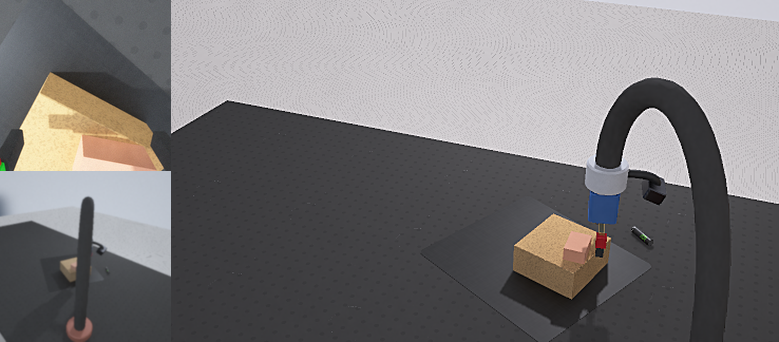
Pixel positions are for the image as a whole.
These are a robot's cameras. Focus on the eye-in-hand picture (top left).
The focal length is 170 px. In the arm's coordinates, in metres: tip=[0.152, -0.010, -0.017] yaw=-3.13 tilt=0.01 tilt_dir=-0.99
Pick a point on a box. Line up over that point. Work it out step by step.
Box: pixel (68, 123)
Spot straight below the gripper: (85, 121)
Error right in the image ≈ -0.013 m
Error up in the image ≈ -0.003 m
Image right, in the arm's axes = (cos(yaw), sin(yaw)) = (cos(-3.13), sin(-3.13)) = (-1.000, -0.012)
Image up, in the arm's axes = (-sin(yaw), cos(yaw)) = (0.012, -1.000)
Move = error right × image right + error up × image up = -0.013 × (-1.000, -0.012) + (-0.003) × (0.012, -1.000) = (0.013, 0.003) m
New position = tip + move = (0.152, -0.010) + (0.013, 0.003) = (0.165, -0.007) m
Length of the move = √(0.013² + 0.003²) = 0.013 m
Already lined up (within 0.02 m)? 0.013 < 0.02, so yes
